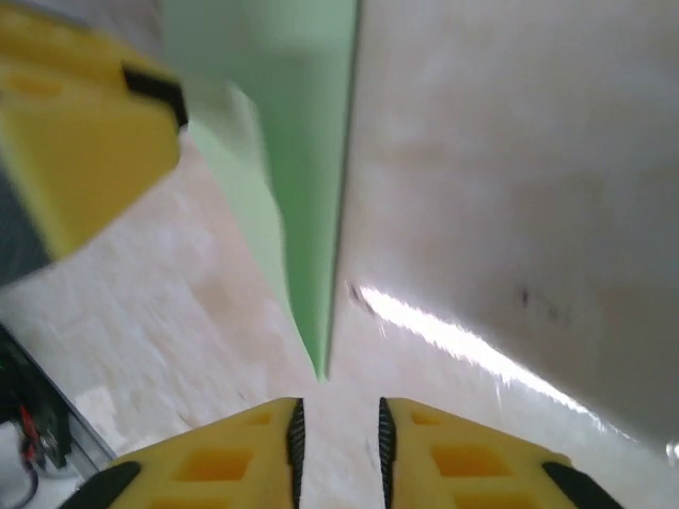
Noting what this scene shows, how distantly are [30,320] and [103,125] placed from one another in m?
0.35

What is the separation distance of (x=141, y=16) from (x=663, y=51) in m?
0.19

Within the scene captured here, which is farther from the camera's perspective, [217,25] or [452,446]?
[217,25]

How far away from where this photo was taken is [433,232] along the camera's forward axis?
0.11 m

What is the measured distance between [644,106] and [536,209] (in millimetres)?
28

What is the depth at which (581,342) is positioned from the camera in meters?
0.10

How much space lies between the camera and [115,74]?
0.12 m

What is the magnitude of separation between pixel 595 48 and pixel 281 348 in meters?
0.13

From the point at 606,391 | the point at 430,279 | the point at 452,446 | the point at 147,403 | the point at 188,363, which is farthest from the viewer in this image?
the point at 147,403

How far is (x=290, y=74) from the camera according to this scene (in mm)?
134

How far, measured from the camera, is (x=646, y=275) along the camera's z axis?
3.38 inches

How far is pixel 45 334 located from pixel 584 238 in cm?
39.1

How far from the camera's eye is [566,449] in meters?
0.10

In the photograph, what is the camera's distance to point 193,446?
7.0cm

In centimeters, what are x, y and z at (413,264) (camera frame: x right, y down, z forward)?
(2.1, 0.3, 11.9)

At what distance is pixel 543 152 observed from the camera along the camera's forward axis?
9.4 cm

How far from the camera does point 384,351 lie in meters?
0.13

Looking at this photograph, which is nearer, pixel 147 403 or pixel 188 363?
pixel 188 363

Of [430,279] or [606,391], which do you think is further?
[430,279]

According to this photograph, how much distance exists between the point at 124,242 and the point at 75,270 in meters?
0.08

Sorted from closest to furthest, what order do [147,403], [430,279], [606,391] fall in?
[606,391] < [430,279] < [147,403]

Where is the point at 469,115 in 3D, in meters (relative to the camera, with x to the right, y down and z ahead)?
(0.032, -0.034, 0.102)

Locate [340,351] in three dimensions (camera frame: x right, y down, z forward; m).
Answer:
(0.000, 0.033, 0.143)
